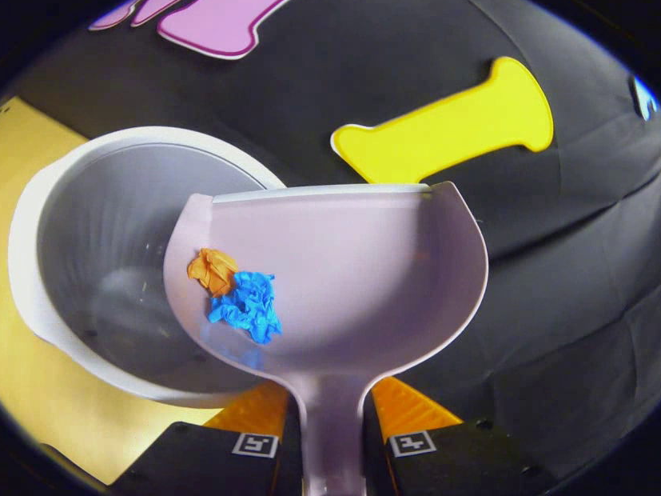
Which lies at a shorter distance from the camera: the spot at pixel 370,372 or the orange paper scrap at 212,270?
spot at pixel 370,372

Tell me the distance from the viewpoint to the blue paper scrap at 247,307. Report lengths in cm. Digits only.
15.1

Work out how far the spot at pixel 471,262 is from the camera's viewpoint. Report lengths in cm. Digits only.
14.1

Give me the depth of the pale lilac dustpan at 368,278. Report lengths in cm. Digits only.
16.6

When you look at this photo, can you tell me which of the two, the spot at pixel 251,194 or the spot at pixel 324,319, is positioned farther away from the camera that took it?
spot at pixel 251,194

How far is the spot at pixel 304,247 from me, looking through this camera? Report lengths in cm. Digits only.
17.3

